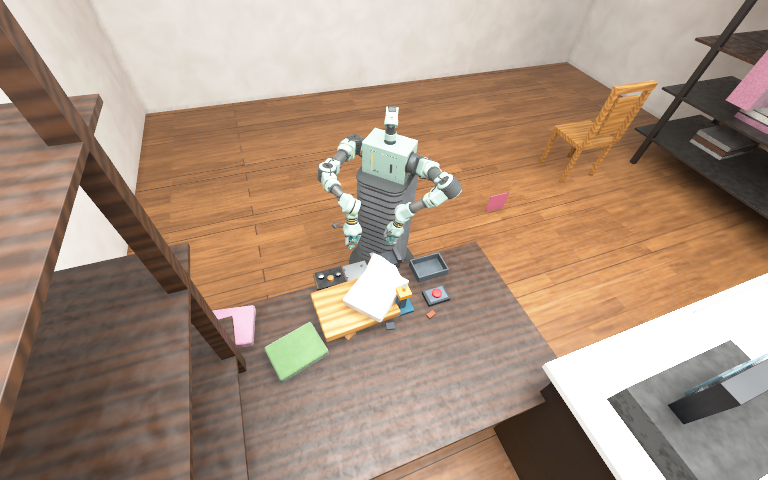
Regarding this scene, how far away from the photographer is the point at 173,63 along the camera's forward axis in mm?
4214

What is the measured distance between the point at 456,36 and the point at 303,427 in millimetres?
5629

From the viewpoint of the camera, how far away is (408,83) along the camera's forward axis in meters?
5.460

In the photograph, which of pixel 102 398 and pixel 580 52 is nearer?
pixel 102 398

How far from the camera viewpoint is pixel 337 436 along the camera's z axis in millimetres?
1506

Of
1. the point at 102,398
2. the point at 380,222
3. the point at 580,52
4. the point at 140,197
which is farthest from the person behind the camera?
the point at 580,52

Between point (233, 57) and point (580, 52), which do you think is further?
point (580, 52)

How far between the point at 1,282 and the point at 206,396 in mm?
1122

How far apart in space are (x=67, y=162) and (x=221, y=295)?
7.767 ft

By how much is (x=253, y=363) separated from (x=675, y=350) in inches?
78.59

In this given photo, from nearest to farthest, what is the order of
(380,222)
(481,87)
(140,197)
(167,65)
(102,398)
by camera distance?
(102,398), (380,222), (140,197), (167,65), (481,87)

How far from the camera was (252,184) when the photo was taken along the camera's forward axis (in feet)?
12.183

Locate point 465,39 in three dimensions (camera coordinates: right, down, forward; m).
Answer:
(1.272, -3.129, 5.328)

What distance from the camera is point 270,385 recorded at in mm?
1631

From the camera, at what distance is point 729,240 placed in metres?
3.520

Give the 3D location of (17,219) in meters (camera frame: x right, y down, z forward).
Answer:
(-0.588, -0.033, 0.548)

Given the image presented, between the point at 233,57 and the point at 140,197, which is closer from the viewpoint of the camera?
the point at 140,197

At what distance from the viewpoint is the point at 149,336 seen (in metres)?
0.997

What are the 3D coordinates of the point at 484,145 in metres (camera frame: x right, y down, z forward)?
(1.303, -1.225, 4.425)

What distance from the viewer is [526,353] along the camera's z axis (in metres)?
1.799

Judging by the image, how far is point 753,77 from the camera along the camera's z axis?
3048 mm

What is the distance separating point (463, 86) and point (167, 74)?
4189 mm

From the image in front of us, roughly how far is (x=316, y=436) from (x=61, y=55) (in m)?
3.548
